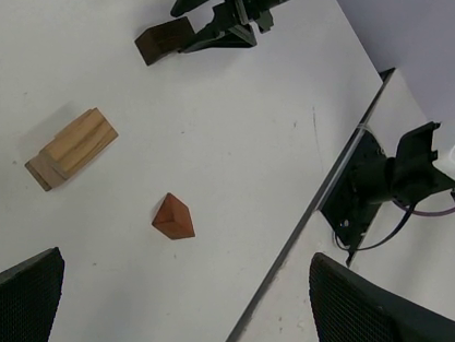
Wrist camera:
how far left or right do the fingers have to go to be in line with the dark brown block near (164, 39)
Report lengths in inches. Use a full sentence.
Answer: The left/right displacement of the dark brown block near (164, 39) relative to the tool tip is 1.4 inches to the left.
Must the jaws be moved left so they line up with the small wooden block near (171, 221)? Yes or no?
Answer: Yes
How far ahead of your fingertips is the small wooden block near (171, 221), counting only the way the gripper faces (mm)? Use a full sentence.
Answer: Ignoring sideways offset, the small wooden block near (171, 221) is ahead of the fingertips along the tool axis by 167 millimetres.
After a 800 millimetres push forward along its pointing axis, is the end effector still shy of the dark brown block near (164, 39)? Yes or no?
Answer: No
